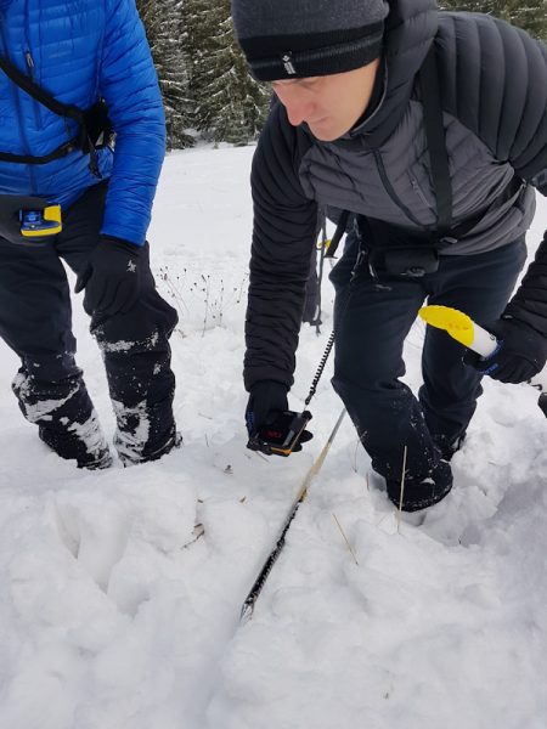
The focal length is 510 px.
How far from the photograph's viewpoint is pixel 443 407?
2477 mm

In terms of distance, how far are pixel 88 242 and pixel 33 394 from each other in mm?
833

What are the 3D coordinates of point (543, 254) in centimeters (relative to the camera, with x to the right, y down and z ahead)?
(91, -37, 173)

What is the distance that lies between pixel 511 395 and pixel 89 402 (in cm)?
264

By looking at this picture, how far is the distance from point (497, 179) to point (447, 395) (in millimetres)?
1049

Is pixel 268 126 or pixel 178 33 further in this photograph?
pixel 178 33

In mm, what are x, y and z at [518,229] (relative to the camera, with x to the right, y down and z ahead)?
(954, -528, 1998)

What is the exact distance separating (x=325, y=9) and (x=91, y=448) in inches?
90.2

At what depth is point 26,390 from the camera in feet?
8.34

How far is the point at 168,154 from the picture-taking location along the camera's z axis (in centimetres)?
2117

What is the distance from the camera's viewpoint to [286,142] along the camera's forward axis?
181 cm

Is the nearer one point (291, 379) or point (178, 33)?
point (291, 379)

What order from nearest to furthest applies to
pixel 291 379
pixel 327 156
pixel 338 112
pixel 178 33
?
pixel 338 112 → pixel 327 156 → pixel 291 379 → pixel 178 33

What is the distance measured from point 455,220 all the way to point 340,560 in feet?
4.03

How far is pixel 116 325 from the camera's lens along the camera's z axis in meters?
2.29

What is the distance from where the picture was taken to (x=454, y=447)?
2598mm

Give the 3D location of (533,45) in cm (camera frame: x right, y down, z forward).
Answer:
(77, -95, 152)

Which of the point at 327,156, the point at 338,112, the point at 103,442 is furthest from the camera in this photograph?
the point at 103,442

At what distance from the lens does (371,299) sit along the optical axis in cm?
204

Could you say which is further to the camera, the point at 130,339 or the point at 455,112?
the point at 130,339

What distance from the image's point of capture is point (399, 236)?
1.94m

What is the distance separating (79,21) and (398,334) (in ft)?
5.46

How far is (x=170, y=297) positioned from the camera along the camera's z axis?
18.2 feet
